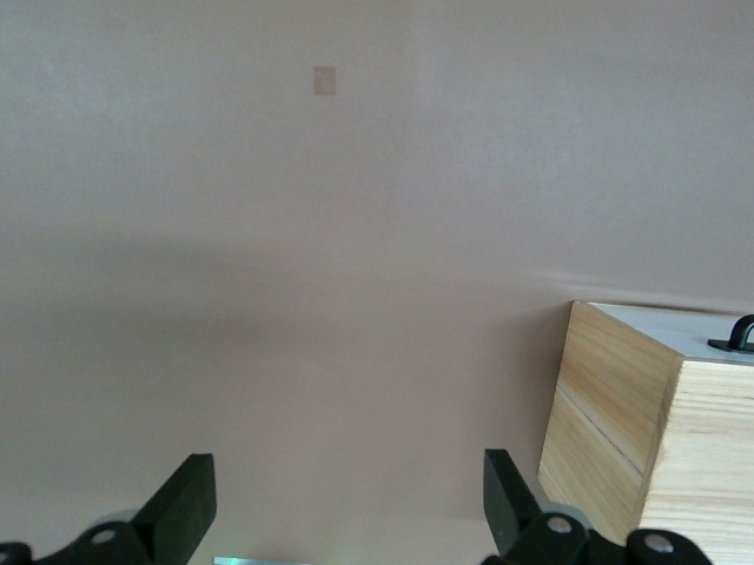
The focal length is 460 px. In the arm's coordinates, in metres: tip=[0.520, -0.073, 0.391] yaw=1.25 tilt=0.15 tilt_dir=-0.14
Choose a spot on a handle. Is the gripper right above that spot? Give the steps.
Handle: pixel (736, 334)
Where the gripper would land: (362, 261)
Offset right in the picture ≈ 0.349 m
Offset up in the picture ≈ -0.049 m
Picture right, in the arm's axes = (cos(yaw), sin(yaw)) = (cos(1.25), sin(1.25)) = (0.315, 0.949)
Picture up, in the arm's axes = (-sin(yaw), cos(yaw)) = (-0.949, 0.315)
Move = offset right × picture right + offset up × picture up = 0.349 × (0.315, 0.949) + (-0.049) × (-0.949, 0.315) = (0.156, 0.316) m
Goal = tip + move = (0.520, -0.073) + (0.156, 0.316) = (0.676, 0.243) m
Length of the move = √(0.156² + 0.316²) = 0.352 m
Lined up (within 0.02 m)? 0.352 ≥ 0.02, so no
